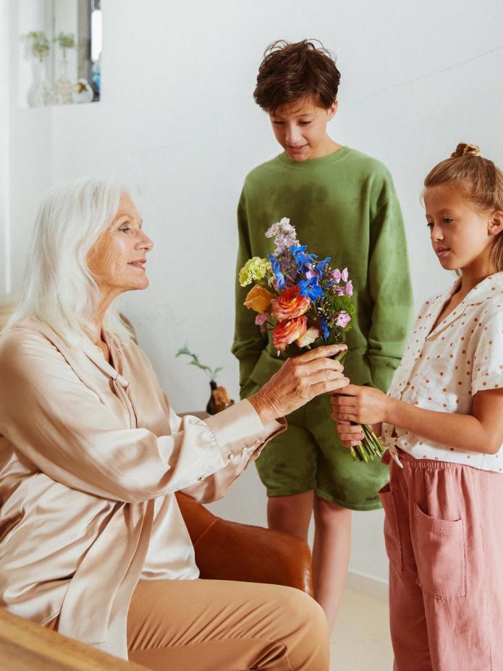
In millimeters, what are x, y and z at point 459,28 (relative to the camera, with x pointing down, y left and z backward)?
(-1066, -724, -2490)

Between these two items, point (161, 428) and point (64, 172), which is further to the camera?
point (64, 172)

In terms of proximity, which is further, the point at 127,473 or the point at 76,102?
the point at 76,102

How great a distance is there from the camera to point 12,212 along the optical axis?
3.40 metres

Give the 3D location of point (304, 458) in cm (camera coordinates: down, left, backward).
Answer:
(43, -19, -254)

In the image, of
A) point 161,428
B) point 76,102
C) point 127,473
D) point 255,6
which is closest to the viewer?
point 127,473

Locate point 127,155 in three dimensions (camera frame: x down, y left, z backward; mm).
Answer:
(-876, 607, -3507)

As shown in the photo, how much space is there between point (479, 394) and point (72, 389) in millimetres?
939

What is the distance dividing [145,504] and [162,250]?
1.92 m

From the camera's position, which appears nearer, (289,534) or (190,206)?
(289,534)

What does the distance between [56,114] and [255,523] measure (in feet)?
7.42

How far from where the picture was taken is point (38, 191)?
358 centimetres

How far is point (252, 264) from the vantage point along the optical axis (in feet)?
5.72

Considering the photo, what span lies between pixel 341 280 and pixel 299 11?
124 centimetres

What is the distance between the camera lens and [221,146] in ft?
10.5

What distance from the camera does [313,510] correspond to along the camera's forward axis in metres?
2.93

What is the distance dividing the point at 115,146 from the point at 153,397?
195cm

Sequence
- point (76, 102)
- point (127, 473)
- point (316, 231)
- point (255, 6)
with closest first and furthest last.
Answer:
point (127, 473) < point (316, 231) < point (255, 6) < point (76, 102)

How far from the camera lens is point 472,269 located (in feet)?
5.90

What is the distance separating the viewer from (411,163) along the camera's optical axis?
2.66 m

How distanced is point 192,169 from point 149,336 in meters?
0.85

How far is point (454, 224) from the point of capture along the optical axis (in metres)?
1.73

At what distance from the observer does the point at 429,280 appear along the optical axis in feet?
8.82
